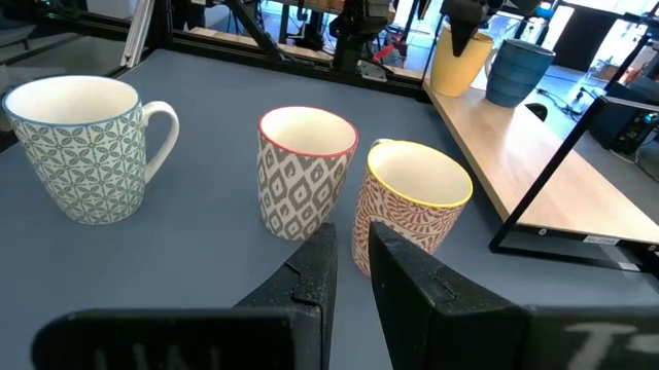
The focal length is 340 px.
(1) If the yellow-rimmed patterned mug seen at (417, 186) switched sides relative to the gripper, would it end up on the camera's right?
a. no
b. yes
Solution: a.
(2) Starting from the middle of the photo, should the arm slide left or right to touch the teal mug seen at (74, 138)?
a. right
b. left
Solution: b.
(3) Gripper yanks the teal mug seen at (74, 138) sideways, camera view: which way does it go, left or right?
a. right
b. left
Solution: a.
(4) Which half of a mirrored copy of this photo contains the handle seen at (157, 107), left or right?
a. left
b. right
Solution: b.
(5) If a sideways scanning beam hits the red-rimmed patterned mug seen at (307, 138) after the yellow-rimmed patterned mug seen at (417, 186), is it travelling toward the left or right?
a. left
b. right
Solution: a.
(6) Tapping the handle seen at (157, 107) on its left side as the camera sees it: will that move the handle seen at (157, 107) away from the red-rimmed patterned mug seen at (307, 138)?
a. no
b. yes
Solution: a.
